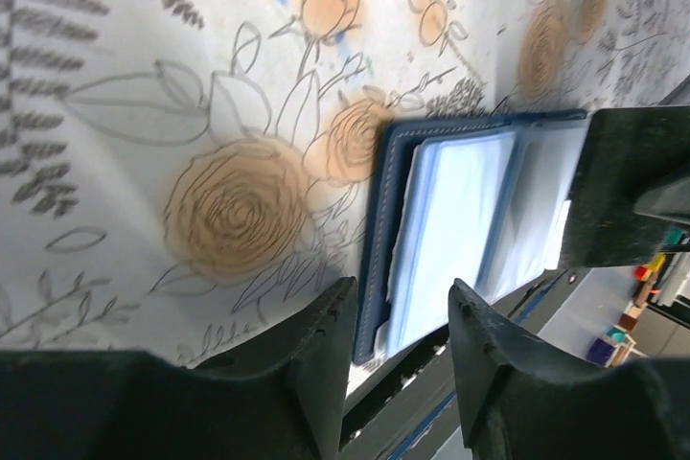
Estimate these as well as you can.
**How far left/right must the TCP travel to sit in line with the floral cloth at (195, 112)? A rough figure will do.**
It's 4 cm left.

